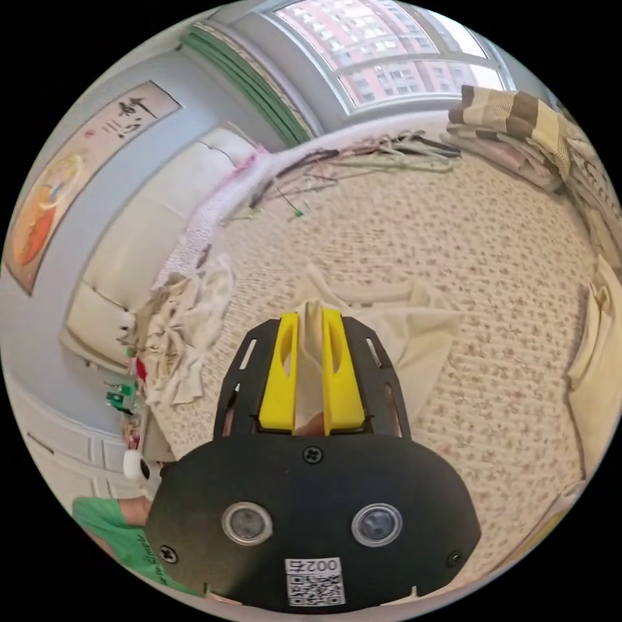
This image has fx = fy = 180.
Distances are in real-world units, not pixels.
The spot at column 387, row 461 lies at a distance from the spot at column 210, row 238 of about 142.3 cm.
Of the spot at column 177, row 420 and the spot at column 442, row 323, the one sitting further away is the spot at column 177, row 420.
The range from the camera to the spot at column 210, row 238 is 110.0 cm.
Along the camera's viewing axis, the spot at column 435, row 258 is 27.4 cm out.
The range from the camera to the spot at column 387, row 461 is 4.1 cm.
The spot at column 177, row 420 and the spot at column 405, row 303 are 72.4 cm apart.
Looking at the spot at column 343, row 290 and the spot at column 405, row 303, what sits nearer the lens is the spot at column 405, row 303.
